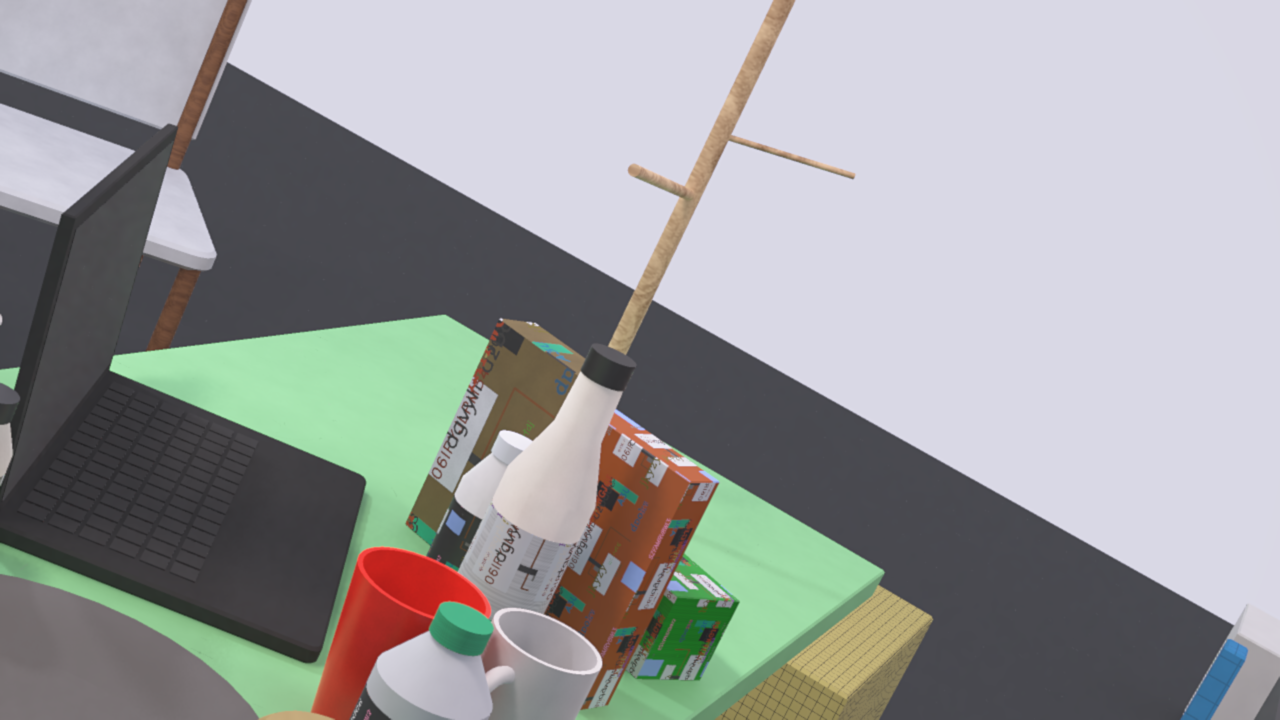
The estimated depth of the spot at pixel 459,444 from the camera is 1.4 m.
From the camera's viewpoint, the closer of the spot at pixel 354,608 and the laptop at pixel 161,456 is the spot at pixel 354,608.
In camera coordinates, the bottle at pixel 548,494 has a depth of 1.2 m.
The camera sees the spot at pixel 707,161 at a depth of 1.6 m.
